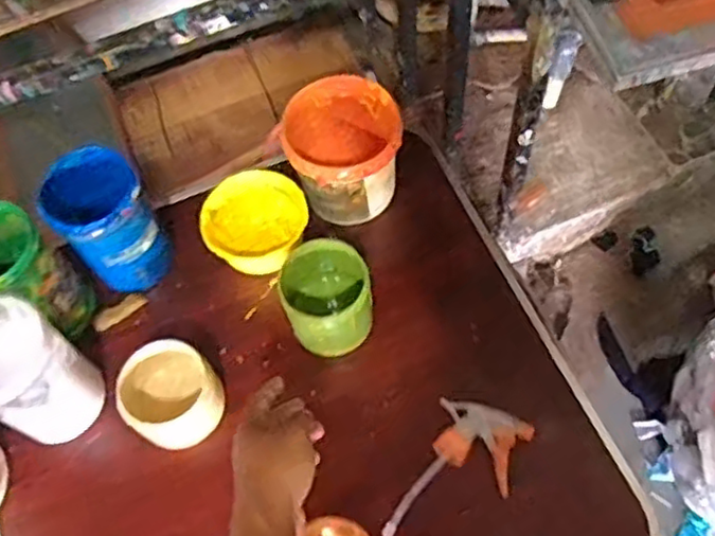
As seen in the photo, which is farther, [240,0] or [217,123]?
[217,123]

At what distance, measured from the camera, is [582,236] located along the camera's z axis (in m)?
1.483

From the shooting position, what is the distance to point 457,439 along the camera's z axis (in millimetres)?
689

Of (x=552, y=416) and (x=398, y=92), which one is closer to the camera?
(x=552, y=416)

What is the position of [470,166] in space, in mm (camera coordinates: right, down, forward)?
(236, -211, 1479)

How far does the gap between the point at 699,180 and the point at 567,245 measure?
381mm

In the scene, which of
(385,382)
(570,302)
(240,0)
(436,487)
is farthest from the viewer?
(570,302)

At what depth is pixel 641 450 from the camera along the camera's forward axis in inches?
52.65

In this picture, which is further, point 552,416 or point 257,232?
point 257,232

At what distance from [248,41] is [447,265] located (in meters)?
1.101

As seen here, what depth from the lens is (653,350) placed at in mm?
1445

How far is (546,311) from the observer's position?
1.470m

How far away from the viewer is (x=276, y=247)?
0.795 meters

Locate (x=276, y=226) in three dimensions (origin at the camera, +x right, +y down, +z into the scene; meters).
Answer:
(-0.091, -0.047, 0.800)

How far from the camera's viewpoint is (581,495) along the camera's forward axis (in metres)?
0.680

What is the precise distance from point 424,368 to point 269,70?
1.070 meters

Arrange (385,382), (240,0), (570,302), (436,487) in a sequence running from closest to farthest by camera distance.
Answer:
(436,487) < (385,382) < (240,0) < (570,302)

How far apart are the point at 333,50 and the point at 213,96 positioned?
0.984 feet

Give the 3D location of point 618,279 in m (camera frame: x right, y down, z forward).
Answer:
(0.551, 0.023, 1.496)

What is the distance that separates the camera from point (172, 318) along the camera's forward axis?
2.626ft

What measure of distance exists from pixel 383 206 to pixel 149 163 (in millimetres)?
929

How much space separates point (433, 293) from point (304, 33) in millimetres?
1127

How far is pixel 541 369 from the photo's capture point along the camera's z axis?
73.1 centimetres
